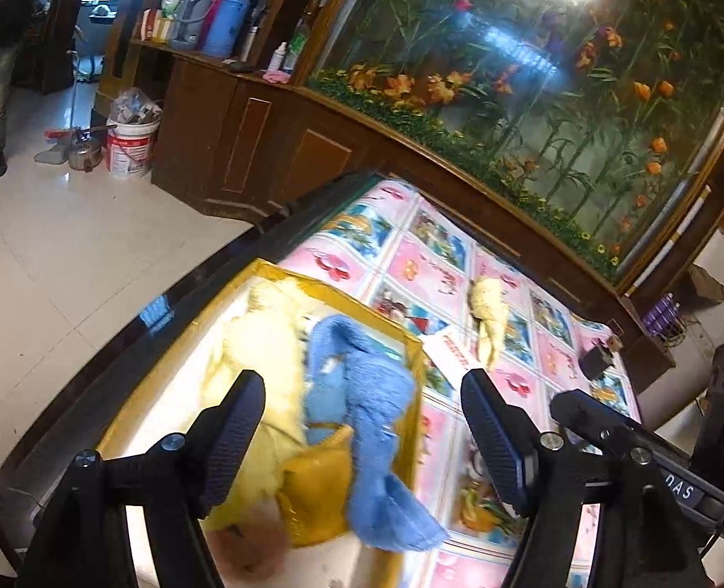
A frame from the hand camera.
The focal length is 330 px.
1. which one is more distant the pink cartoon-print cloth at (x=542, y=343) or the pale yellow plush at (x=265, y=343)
The pink cartoon-print cloth
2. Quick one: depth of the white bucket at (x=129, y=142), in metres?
1.271 metres
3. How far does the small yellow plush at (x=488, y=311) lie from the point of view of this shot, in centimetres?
46.1 centimetres
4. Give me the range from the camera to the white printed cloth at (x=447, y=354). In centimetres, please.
38.4 centimetres
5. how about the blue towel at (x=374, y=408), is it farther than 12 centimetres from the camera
Yes
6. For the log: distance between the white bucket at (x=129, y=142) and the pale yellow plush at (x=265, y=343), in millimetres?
1754 millimetres
